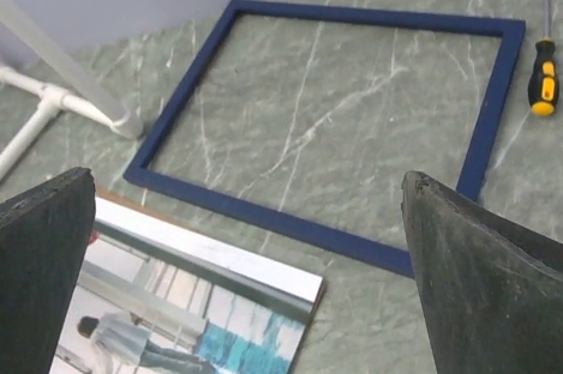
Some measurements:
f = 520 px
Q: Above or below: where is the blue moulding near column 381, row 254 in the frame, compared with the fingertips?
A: Below
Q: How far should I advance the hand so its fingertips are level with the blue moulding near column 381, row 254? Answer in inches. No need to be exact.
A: Approx. 6 inches
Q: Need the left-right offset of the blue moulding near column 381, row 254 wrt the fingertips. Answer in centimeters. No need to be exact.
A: 12 centimeters to the right
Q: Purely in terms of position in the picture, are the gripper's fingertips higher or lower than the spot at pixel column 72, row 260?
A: Higher
